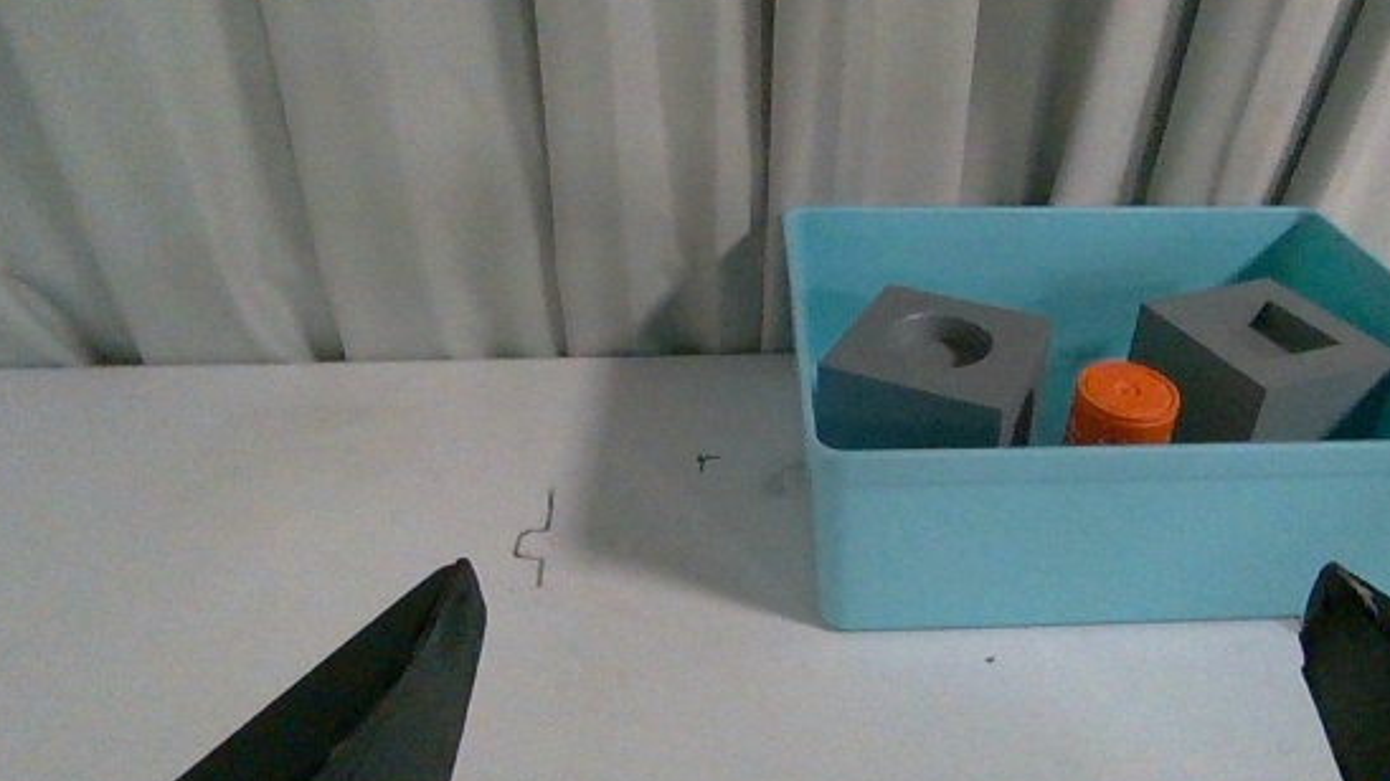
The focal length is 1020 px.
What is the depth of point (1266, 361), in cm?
47.8
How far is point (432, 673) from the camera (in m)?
0.087
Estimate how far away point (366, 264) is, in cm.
58.2
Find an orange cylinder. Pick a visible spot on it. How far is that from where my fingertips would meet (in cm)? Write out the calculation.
Where the fingertips would meet: at (869, 575), depth ≈ 10.2 cm
Orange cylinder: at (1122, 401), depth ≈ 44.8 cm
Forward = object depth − fingertip depth = 44.8 − 10.2 = 34.6 cm
Right of the fingertips ≈ 14.2 cm
Down from the fingertips ≈ -0.4 cm
Straight-line distance = √(forward² + right² + down²) = √(34.6² + 14.2² + (-0.4)²) = 37.4 cm
